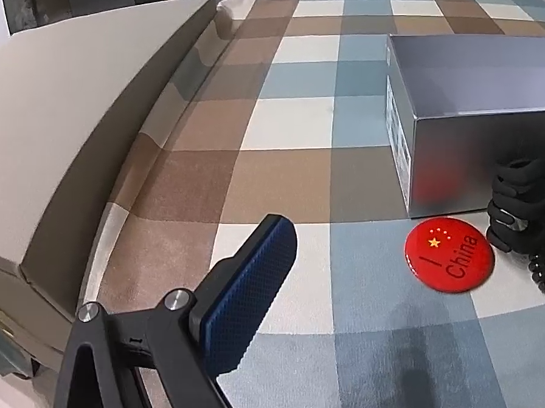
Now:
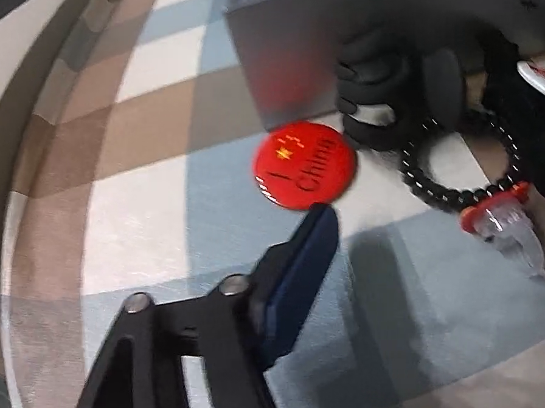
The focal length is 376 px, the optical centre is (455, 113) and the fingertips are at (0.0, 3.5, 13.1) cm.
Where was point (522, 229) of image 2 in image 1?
out of view
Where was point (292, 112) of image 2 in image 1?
[438, 207]
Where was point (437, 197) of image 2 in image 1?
out of view
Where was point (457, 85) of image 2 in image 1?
out of view
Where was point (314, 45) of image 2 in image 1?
[469, 157]
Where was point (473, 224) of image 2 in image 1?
out of view
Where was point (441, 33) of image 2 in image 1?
out of view
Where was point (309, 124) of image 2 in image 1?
[454, 220]
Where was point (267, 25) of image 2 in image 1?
[439, 137]
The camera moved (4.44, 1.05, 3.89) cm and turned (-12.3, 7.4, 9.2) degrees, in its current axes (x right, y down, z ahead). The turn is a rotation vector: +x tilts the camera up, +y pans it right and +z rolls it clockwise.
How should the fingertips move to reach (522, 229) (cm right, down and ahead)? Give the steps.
Same point in image 1: out of view, so can't triangulate
Estimated depth ~ 12.0 cm
Right of the camera ~ 2.3 cm
Down from the camera ~ 3.9 cm
From the fingertips = (right, down, depth) - fingertips = (2.3, 3.9, 12.0) - (0.0, 3.5, 13.1) = (2.3, 0.4, -1.1) cm
Between the fingers? maybe
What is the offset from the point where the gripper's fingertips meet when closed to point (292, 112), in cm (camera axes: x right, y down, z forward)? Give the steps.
Same point in image 1: (438, 207)
Lens distortion: too large to triangulate
Estimated depth ~ 15.8 cm
Right of the camera ~ -7.3 cm
Down from the camera ~ -0.1 cm
From the fingertips = (right, down, depth) - fingertips = (-7.3, -0.1, 15.8) - (0.0, 3.5, 13.1) = (-7.3, -3.6, 2.7) cm
Between the fingers? no
